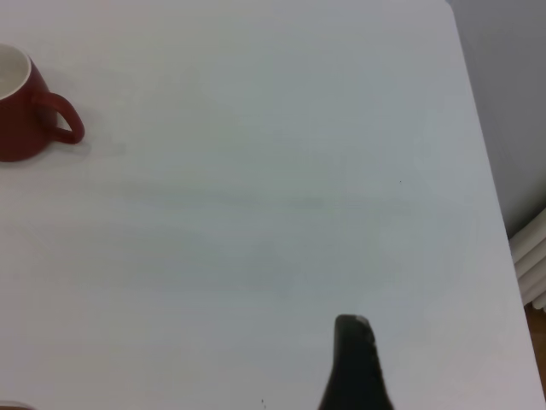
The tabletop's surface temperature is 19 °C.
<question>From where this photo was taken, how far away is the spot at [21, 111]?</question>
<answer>48.1 centimetres</answer>
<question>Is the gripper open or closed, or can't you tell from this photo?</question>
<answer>It can't be told from this photo.</answer>
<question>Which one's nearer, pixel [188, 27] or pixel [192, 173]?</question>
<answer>pixel [192, 173]</answer>
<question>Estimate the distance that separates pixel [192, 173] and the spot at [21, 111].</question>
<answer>17.0 centimetres</answer>
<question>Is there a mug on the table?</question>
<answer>Yes, there is.</answer>
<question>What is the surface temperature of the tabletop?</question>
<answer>The tabletop's surface temperature is 19 °C.</answer>
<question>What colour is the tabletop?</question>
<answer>The tabletop is white.</answer>
